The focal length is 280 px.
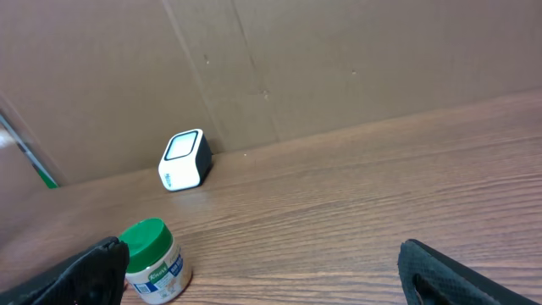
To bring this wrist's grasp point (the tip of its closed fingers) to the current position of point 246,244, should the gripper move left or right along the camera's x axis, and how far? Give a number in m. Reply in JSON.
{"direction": "left", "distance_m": 0.031}

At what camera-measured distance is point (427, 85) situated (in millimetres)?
535

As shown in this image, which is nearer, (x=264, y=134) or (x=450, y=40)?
(x=450, y=40)

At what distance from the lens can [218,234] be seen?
0.417m

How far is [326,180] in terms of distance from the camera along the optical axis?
0.452m

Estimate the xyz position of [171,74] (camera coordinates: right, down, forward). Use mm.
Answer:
(-227, -178, 640)

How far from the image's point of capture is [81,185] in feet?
2.770

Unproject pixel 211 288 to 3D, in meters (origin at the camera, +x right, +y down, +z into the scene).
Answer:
(-0.069, 0.164, 0.328)

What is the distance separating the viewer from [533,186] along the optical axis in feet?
1.019

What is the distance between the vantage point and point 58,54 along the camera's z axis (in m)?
0.685

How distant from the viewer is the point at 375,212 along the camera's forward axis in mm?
353

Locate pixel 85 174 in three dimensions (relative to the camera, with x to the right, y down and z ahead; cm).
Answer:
(-59.8, 7.4, 89.2)

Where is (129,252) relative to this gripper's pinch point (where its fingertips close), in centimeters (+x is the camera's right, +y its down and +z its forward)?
(-15.1, 7.6, 20.3)

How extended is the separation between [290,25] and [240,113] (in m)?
0.222

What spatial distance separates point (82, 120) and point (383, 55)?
2.622 ft

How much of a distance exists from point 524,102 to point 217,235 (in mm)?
566

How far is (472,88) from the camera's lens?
52.1 centimetres

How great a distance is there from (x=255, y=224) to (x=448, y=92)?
0.452 metres

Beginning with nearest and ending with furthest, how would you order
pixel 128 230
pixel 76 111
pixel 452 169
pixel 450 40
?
pixel 128 230, pixel 452 169, pixel 450 40, pixel 76 111

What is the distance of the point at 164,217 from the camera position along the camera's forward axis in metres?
0.510

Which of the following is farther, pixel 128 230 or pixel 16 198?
pixel 16 198

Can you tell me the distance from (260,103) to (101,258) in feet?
1.852

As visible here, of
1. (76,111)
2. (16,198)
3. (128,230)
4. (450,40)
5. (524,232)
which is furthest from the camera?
(16,198)

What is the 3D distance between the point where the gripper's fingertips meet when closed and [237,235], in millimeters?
321

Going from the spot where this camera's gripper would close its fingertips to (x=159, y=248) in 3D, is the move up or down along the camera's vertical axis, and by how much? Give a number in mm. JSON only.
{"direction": "down", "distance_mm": 74}

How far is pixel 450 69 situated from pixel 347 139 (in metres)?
0.230

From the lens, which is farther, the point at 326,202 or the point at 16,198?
the point at 16,198
